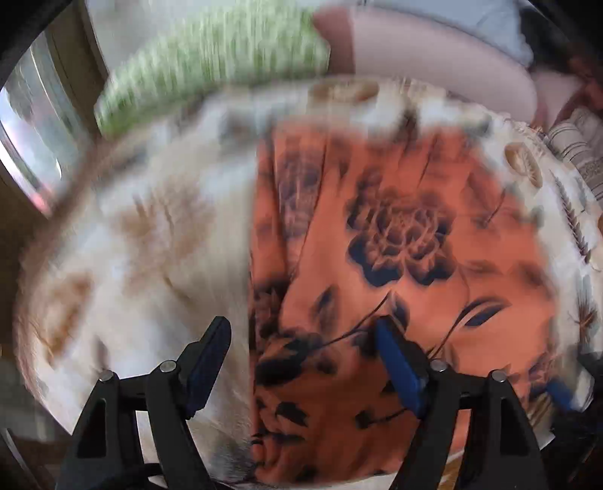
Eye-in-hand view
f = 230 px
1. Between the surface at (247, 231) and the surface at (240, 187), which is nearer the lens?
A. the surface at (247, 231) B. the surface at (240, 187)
A
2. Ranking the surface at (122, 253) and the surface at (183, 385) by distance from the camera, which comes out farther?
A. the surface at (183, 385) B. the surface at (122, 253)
B
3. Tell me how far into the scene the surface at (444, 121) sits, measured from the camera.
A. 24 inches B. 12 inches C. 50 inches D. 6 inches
B
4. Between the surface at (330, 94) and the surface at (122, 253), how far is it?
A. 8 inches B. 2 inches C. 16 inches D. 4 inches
C
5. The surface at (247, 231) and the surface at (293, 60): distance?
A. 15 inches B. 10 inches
A
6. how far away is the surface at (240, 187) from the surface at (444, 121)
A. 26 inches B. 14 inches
B
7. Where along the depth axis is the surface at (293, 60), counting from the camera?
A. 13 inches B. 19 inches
A
